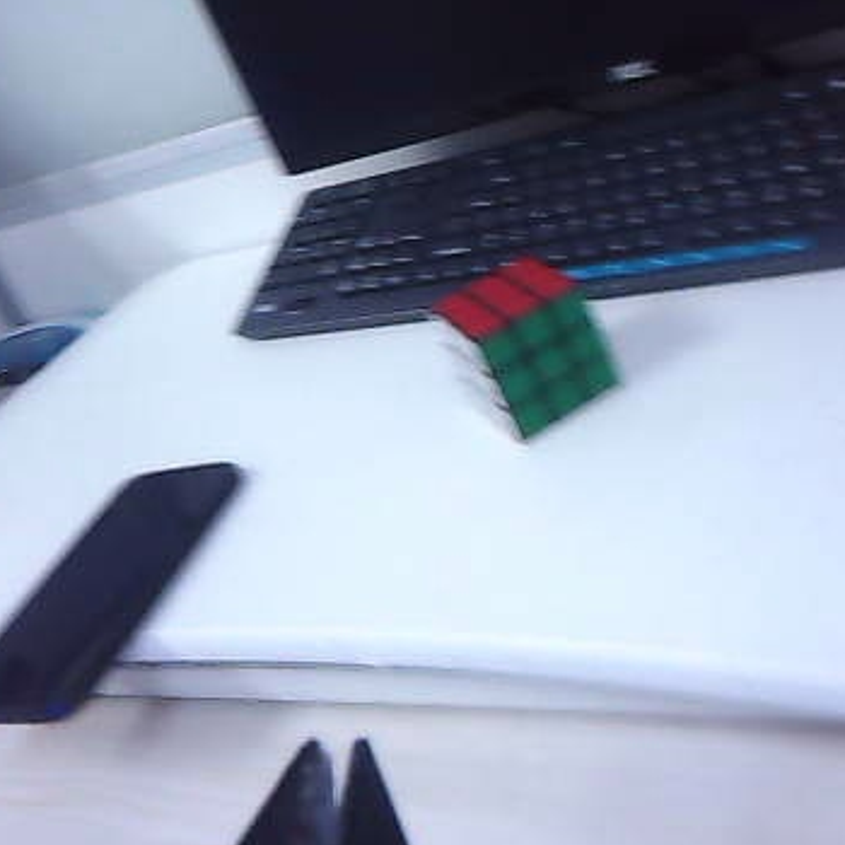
you're the gripper. is the cube at <527, 346> less than 25 centimeters from your fingertips? Yes or no? No
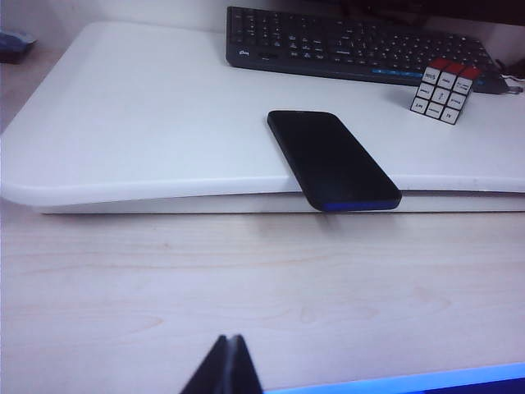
you're the gripper. is the phone at <332, 158> less than 10 centimeters from your fingertips? Yes or no? No
